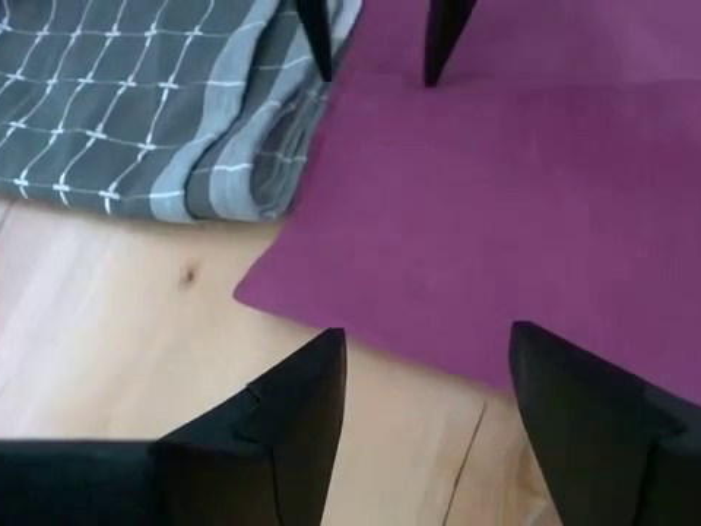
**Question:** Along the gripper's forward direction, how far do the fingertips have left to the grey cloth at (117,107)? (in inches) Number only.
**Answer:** 6.7

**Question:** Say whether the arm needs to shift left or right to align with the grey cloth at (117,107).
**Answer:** left

